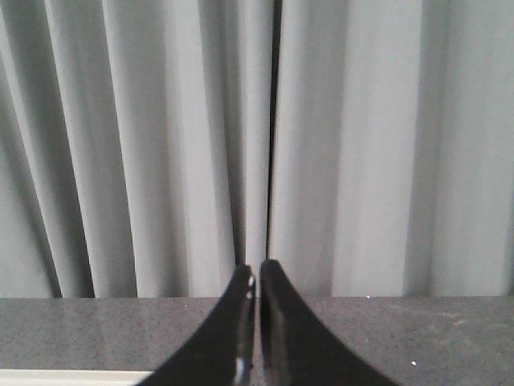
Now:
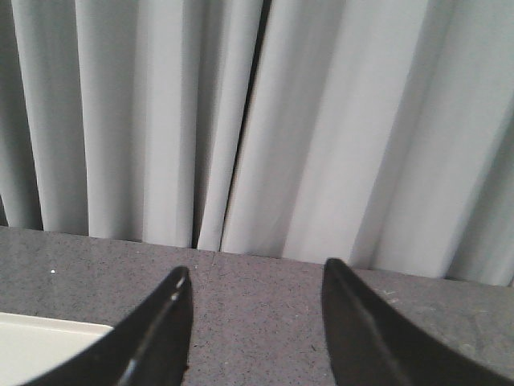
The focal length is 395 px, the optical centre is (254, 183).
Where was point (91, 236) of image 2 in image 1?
[139, 297]
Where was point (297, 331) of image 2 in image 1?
hidden
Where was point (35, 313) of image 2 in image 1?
[90, 369]
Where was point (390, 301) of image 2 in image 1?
[457, 322]
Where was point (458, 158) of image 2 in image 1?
[491, 162]
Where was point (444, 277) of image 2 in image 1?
[508, 294]
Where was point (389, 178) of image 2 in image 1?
[426, 193]
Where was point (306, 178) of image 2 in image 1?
[341, 207]
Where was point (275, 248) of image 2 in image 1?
[324, 288]
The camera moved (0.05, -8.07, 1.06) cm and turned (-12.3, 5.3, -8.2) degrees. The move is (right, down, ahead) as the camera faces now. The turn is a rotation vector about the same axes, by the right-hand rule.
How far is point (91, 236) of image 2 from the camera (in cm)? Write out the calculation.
Match in image 1: (139, 297)
Lens distortion: small
Corrected for the turn = (139, 297) rotated by (12.3, -5.3, 8.2) degrees = (94, 192)
Shift in y = 192 − 236 = -44 px
Pixels from centre = 192 − 183 = 9 px
Depth = (focal length × move down − pixels from centre × move ahead) / shift = (395 × (-8.07) − 9 × 1.06) / (-44) = (-3187.65 − 9.54) / (-44) = -3197.19 / (-44) = 72.7 cm
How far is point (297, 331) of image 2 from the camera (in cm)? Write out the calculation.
Match in image 1: hidden, so can't triangulate
Estimated depth ≈ 57.4 cm
